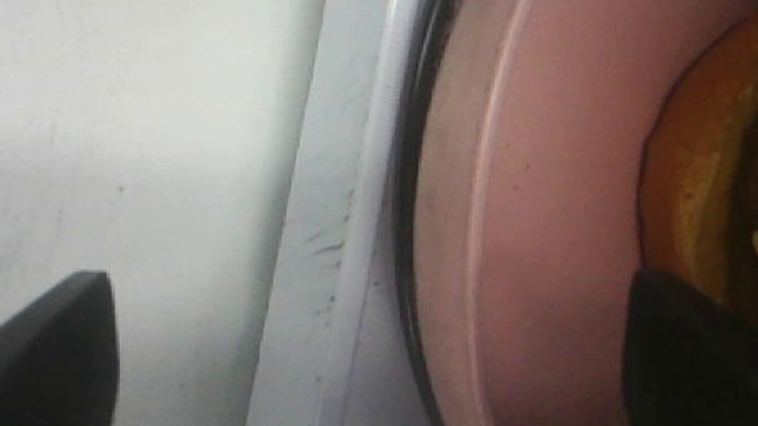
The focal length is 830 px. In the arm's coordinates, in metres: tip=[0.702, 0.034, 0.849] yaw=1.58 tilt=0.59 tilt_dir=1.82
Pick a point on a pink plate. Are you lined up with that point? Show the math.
Pink plate: pixel (557, 178)
Where the gripper would land: (136, 157)
Gap right in the picture ≈ 0.095 m
Gap up in the picture ≈ -0.009 m
Picture right, in the arm's axes = (cos(yaw), sin(yaw)) = (cos(1.58), sin(1.58)) = (-0.009, 1.000)
Picture up, in the arm's axes = (-sin(yaw), cos(yaw)) = (-1.000, -0.009)
Move = gap right × picture right + gap up × picture up = 0.095 × (-0.009, 1.000) + (-0.009) × (-1.000, -0.009) = (0.008, 0.095) m
Goal = tip + move = (0.702, 0.034) + (0.008, 0.095) = (0.710, 0.129) m
Length of the move = √(0.008² + 0.095²) = 0.095 m
Lined up (within 0.02 m)? 0.095 ≥ 0.02, so no
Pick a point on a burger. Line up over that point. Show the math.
Burger: pixel (723, 163)
Where the gripper would land: (136, 157)
Gap right in the picture ≈ 0.121 m
Gap up in the picture ≈ -0.001 m
Picture right, in the arm's axes = (cos(yaw), sin(yaw)) = (cos(1.58), sin(1.58)) = (-0.009, 1.000)
Picture up, in the arm's axes = (-sin(yaw), cos(yaw)) = (-1.000, -0.009)
Move = gap right × picture right + gap up × picture up = 0.121 × (-0.009, 1.000) + (-0.001) × (-1.000, -0.009) = (0.000, 0.121) m
Goal = tip + move = (0.702, 0.034) + (0.000, 0.121) = (0.702, 0.155) m
Length of the move = √(0.000² + 0.121²) = 0.121 m
Lined up before moving (within 0.02 m)? 0.121 ≥ 0.02, so no
